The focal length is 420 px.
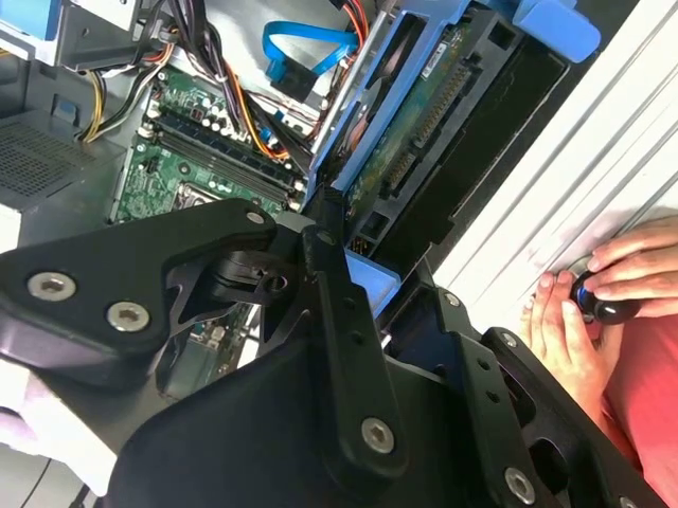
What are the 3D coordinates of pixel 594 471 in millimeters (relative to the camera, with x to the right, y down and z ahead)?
(53, 45, 85)

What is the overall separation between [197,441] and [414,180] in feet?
0.306

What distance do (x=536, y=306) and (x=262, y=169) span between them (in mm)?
337

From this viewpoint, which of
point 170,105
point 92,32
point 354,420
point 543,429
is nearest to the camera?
point 354,420

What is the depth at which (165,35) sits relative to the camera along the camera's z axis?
0.324 meters

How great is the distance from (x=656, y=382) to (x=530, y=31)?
0.630 metres

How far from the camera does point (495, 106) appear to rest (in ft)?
0.360

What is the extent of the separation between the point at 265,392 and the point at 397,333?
0.068 m

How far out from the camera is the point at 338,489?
2.48 inches

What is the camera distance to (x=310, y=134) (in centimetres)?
33.5

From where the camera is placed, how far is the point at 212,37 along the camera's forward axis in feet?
0.989

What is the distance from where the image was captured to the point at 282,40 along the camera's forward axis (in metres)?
0.369

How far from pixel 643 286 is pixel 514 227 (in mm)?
128

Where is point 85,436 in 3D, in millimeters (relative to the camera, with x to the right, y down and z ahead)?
(-38, 28, 62)

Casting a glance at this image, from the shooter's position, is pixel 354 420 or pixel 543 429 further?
pixel 543 429

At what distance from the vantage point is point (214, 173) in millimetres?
405

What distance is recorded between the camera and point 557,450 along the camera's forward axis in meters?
0.094

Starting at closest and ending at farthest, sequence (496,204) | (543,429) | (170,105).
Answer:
(543,429), (170,105), (496,204)

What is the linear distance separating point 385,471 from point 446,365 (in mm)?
45

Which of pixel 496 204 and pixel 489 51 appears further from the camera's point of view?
pixel 496 204

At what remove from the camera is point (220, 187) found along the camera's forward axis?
41.1cm

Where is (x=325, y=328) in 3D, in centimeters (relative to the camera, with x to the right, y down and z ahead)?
(-0.2, 1.5, 8.3)

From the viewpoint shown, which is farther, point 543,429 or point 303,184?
point 303,184
